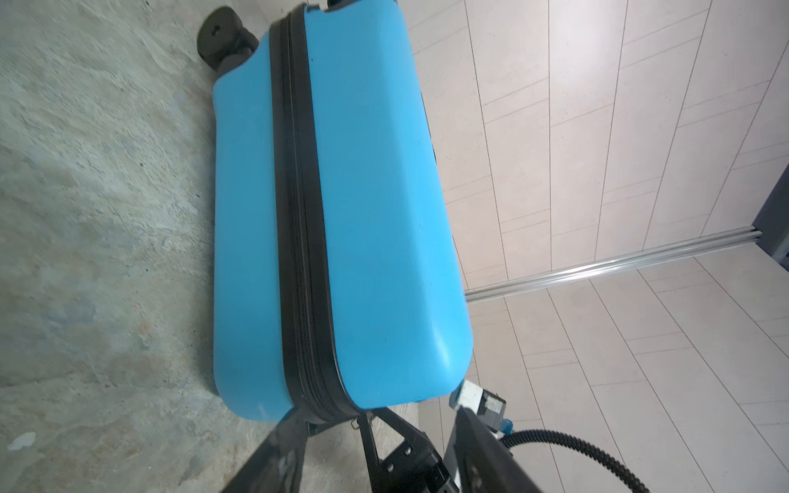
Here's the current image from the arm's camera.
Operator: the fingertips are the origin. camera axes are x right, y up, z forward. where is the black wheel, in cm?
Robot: [-17.2, 28.1, 20.8]
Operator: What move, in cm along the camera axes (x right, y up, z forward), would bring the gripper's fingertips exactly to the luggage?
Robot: [-2.3, 1.1, 8.1]
